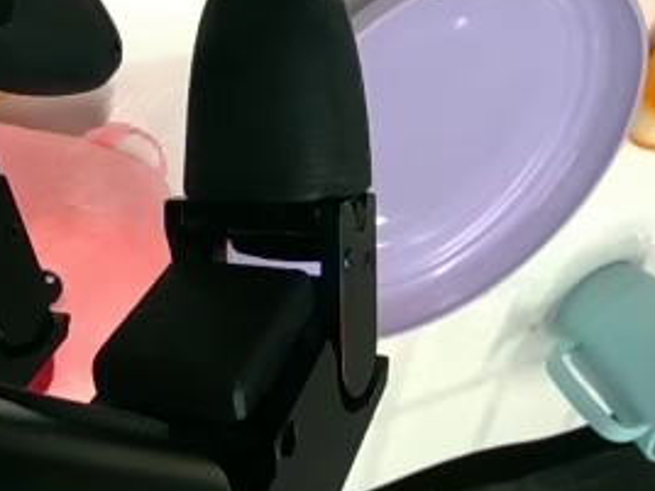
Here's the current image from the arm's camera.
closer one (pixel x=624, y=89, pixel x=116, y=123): Pixel x=116, y=123.
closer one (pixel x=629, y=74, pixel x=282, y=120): Pixel x=282, y=120.
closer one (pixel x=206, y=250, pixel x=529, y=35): Pixel x=206, y=250.
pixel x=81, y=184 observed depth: 31.6 centimetres.
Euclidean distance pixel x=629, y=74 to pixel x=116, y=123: 21.7 centimetres.
